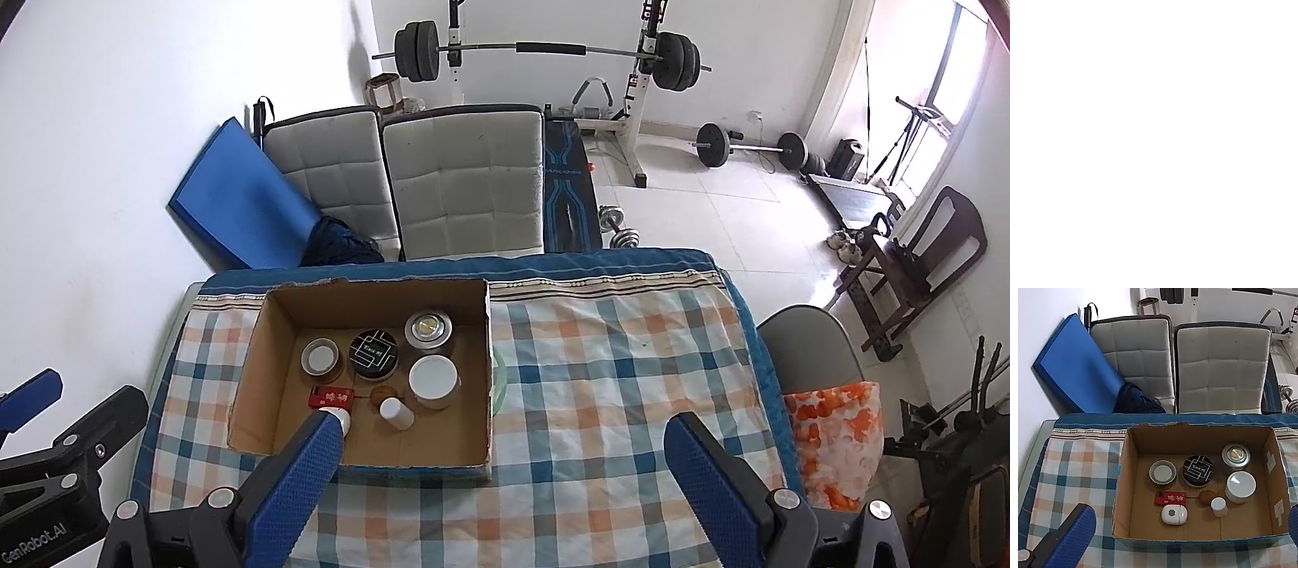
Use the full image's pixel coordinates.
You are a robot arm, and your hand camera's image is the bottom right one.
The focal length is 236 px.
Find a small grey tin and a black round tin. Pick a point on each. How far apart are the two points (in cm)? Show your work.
Small grey tin: at (1163, 471), depth ≈ 54.5 cm
Black round tin: at (1199, 470), depth ≈ 54.8 cm
Offset across the image ≈ 8.3 cm
Depth offset = 54.8 - 54.5 = 0.3 cm
Straight-line distance = sqrt(offset across the image^2 + depth offset^2) = sqrt(8.3^2 + 0.3^2) = 8.3 cm
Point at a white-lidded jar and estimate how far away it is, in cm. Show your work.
Position in the image: (1241, 486)
Edges: (1228, 498), (1251, 474)
Span in the image = sqrt((1251 - 1228)^2 + (498 - 474)^2) = 33 px
Actual span ≈ 7.5 cm
Distance from the camera = focal length * actual span / span in the image = 236 * 7.5 / 33 = 53.6 cm
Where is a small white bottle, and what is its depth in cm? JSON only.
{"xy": [1219, 506], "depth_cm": 48.2}
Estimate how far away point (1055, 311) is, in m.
0.678
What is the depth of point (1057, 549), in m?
0.074
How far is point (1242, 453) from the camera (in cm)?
53.8
